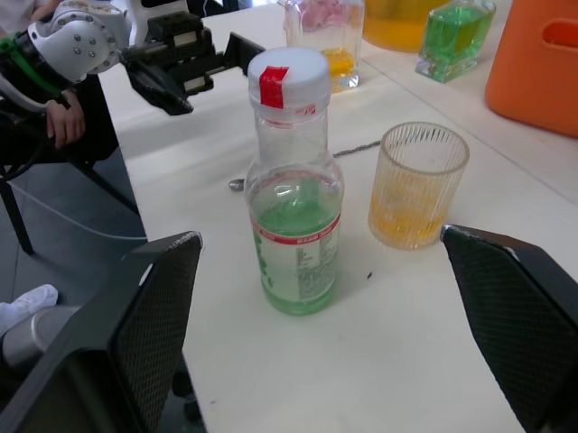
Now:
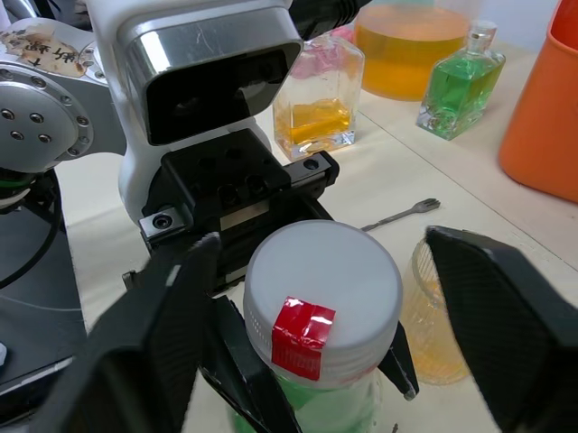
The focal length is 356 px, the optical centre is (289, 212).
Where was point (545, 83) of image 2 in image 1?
[515, 19]
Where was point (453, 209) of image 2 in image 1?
hidden
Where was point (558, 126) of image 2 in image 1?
[527, 57]
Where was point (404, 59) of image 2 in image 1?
[405, 13]
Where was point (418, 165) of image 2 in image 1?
[413, 103]
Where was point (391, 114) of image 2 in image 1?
[394, 64]
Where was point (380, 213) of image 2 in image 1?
[375, 138]
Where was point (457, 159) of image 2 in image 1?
[448, 98]
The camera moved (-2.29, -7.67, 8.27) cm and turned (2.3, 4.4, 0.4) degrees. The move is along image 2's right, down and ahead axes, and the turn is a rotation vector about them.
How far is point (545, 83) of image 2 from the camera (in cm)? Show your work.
Match in image 1: (515, 19)
Lens distortion: small
Corrected for the turn = (515, 19) rotated by (-2.3, -4.4, -0.4) degrees = (473, 44)
Shift in x = 473 − 545 = -72 px
Pixels from centre = 473 − 289 = 184 px
Depth = (focal length × move right − pixels from centre × move ahead) ÷ shift = (356 × (-2.29) − 184 × 8.27) ÷ (-72) = (-815.24 − 1521.68) ÷ (-72) = -2336.92 ÷ (-72) = 32.5 cm
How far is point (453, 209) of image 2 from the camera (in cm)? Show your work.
Match in image 1: hidden, so can't triangulate
Depth by eye ≈ 37.4 cm
